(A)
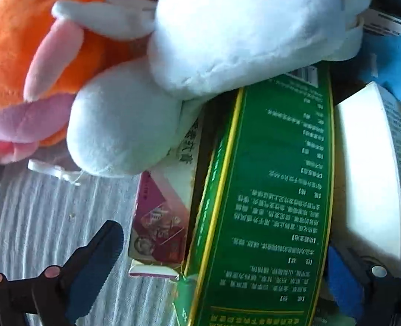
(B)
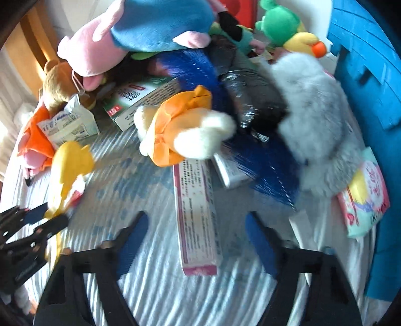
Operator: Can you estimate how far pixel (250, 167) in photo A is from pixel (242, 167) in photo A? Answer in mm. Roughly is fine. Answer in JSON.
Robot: {"value_mm": 4}
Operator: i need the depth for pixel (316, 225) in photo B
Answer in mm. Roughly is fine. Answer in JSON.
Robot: {"value_mm": 111}
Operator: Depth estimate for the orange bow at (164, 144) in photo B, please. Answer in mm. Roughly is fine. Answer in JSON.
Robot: {"value_mm": 111}
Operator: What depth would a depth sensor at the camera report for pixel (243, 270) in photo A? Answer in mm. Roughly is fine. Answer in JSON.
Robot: {"value_mm": 81}
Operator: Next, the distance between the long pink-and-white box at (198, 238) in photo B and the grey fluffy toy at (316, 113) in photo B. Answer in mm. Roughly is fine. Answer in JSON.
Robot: {"value_mm": 126}
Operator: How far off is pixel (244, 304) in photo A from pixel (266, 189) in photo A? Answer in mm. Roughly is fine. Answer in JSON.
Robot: {"value_mm": 48}
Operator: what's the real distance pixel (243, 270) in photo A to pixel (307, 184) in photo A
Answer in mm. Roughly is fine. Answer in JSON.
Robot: {"value_mm": 48}
